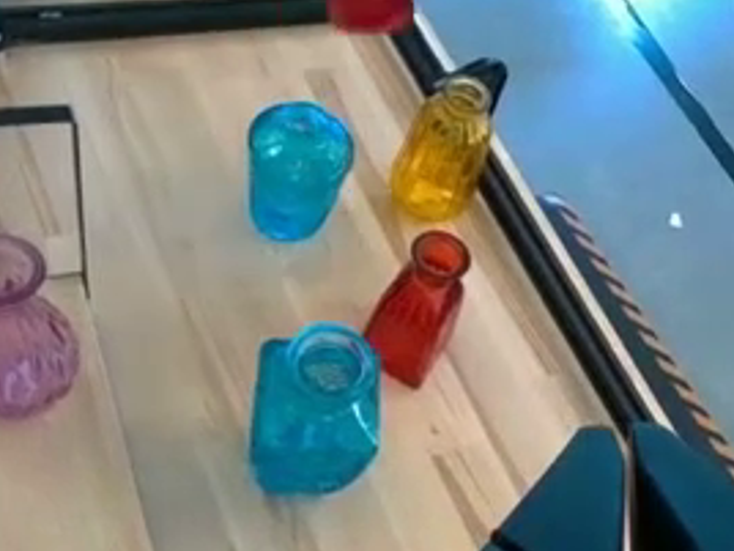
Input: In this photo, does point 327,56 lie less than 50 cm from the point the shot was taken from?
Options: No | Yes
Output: No
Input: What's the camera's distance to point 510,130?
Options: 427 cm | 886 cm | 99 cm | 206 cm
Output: 206 cm
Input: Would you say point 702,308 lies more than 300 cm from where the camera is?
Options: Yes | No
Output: No
